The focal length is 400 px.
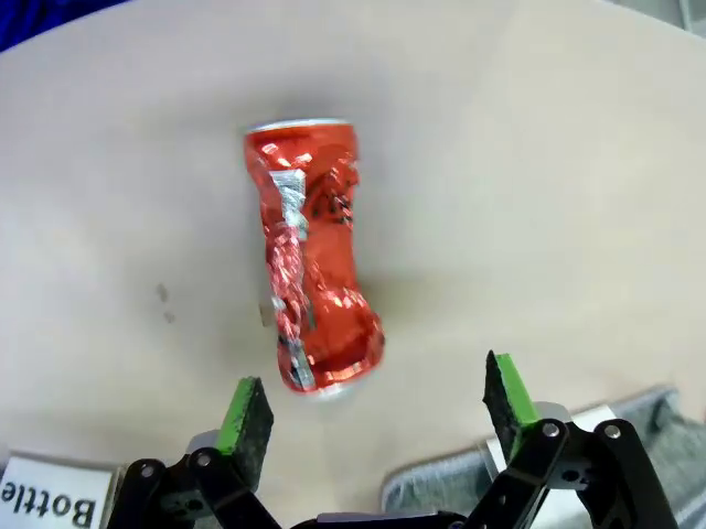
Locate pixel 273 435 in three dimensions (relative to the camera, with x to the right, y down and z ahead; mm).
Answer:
(-50, 102, 230)

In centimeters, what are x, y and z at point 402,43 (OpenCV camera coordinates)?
(2.6, -12.1, 18.8)

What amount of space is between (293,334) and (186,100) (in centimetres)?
13.1

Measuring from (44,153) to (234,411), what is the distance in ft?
0.619

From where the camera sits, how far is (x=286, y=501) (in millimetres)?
244

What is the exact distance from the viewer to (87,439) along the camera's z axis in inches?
8.55

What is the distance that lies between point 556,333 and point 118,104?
0.297 metres

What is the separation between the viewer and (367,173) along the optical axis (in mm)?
202

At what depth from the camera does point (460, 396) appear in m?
0.239

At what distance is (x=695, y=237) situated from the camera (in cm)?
24.0

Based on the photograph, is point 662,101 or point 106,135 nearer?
point 106,135

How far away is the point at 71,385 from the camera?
207 millimetres

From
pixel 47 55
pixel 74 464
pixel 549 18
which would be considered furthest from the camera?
pixel 74 464

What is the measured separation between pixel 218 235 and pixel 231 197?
2.1cm

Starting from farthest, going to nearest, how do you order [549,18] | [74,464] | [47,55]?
[74,464], [549,18], [47,55]

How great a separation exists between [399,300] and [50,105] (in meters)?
0.235

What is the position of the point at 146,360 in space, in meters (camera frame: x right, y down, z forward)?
(-0.122, 0.053, 0.210)

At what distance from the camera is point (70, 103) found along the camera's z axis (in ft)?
0.560

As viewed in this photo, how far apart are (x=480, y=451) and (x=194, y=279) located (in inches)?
8.39

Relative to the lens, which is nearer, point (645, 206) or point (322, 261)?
point (322, 261)

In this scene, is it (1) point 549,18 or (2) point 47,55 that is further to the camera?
(1) point 549,18

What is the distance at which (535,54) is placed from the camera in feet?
0.645

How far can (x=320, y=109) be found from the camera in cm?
19.2
